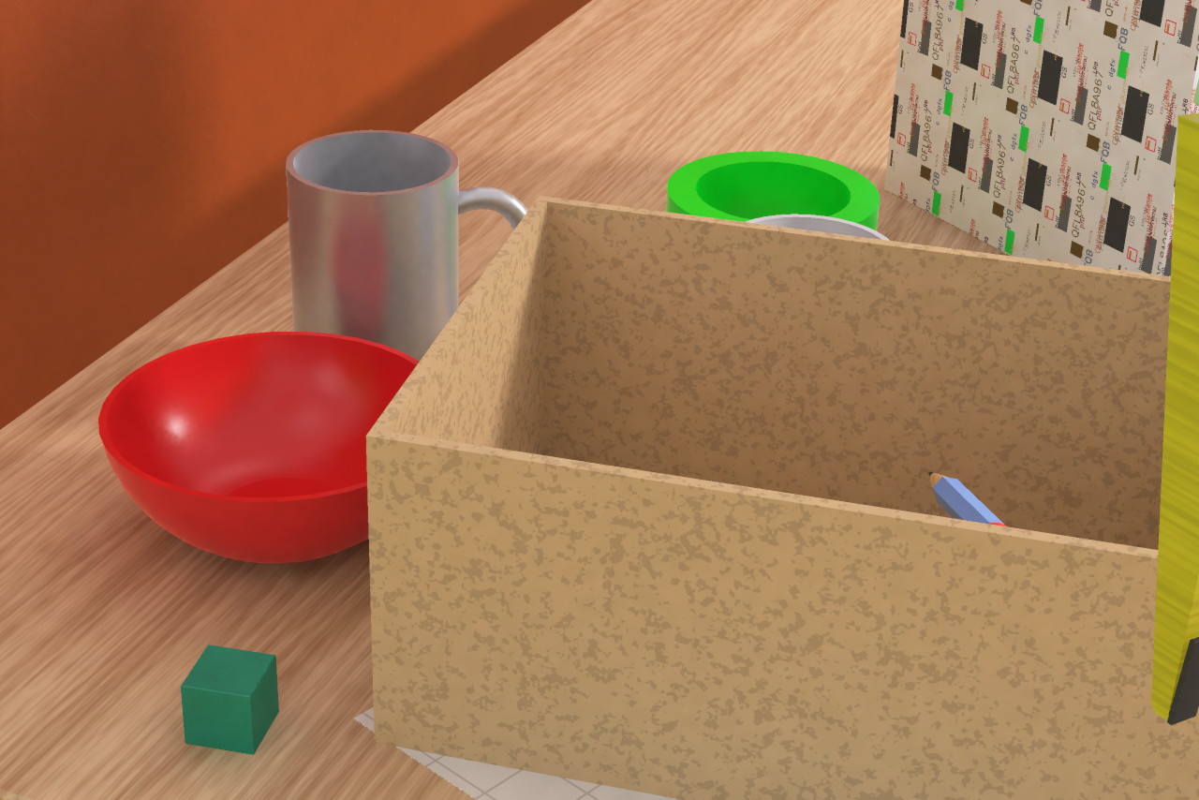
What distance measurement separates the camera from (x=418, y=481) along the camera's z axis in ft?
2.14

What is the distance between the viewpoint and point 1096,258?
102.0cm

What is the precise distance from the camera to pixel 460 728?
0.69 m

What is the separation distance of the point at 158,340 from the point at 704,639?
1.322 ft

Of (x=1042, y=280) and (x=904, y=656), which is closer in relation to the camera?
(x=904, y=656)

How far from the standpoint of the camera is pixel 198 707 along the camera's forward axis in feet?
2.28

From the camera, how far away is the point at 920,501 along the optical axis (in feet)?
2.74

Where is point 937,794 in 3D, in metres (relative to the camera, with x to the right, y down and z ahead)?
(0.107, 0.125, 0.659)

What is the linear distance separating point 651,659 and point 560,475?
7.0cm

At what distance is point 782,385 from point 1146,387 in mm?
140

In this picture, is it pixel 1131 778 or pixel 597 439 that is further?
pixel 597 439

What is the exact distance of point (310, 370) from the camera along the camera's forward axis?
2.838 ft

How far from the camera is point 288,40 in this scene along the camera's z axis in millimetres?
1257

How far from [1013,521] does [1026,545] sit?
22.4cm

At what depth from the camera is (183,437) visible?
0.84m

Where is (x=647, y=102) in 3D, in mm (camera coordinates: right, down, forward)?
(29, -179, 1254)
